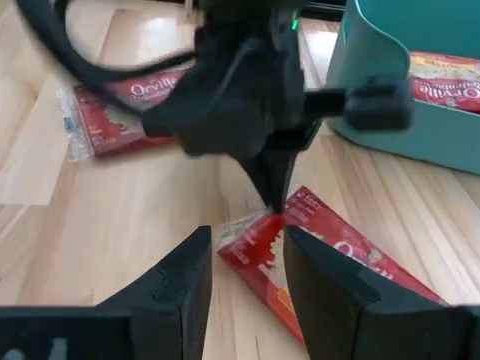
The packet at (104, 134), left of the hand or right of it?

Left

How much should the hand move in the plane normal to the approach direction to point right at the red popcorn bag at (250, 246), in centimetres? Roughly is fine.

Right by 1 cm, down by 8 cm

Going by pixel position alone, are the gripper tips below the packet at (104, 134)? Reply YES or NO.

YES

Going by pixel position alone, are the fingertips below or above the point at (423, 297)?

Above

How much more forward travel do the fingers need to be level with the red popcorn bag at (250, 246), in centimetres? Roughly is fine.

12 cm

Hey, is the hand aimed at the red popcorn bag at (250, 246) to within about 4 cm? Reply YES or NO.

NO

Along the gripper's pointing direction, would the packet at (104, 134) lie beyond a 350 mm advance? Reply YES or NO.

NO

